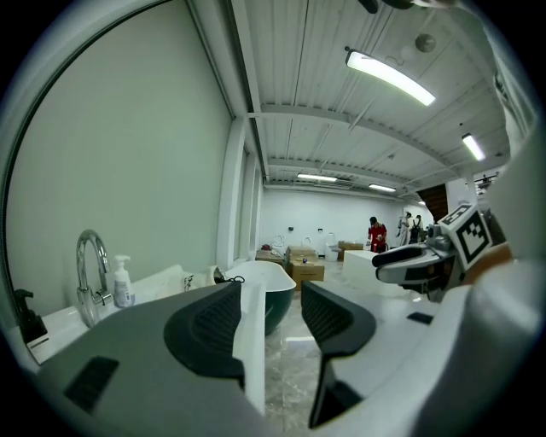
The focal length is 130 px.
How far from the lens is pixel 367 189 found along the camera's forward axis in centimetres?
464.6

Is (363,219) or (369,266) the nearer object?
(369,266)

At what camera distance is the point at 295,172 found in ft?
13.568

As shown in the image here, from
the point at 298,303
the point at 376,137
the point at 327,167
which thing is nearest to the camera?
the point at 298,303

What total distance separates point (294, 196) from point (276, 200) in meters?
0.719

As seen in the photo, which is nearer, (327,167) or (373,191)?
(327,167)

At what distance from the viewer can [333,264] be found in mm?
3945

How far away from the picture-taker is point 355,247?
4072mm

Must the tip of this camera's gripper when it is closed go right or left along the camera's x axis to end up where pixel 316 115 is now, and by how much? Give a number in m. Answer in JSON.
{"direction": "right", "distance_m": 0.657}

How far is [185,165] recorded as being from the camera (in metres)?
0.806

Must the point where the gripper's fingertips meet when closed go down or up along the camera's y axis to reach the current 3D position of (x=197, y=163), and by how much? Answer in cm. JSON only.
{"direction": "up", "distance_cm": 52.3}

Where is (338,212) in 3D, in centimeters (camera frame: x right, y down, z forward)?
(266.0, -21.9, 489.6)

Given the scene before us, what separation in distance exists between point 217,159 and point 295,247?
7.564 feet

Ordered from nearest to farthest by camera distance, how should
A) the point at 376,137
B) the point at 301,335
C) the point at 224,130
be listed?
1. the point at 301,335
2. the point at 224,130
3. the point at 376,137

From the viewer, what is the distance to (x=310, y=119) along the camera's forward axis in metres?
1.700

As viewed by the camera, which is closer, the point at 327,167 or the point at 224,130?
the point at 224,130

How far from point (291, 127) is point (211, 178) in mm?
1927

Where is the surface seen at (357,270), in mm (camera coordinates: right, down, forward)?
(1858, 1144, 2434)

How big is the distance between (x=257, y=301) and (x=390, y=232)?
22.927ft

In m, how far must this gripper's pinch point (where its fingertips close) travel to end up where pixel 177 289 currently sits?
0.596

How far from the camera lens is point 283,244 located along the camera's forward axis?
474.9 centimetres

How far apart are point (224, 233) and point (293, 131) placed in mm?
2325

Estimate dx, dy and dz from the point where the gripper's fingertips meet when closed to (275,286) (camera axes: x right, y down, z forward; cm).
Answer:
(2.7, 94.6, 165.0)

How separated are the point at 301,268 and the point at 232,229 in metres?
1.366

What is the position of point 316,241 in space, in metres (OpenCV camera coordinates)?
(1.730, 0.927, 4.846)

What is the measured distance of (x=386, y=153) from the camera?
2.328 meters

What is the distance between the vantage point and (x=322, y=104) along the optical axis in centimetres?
154.5
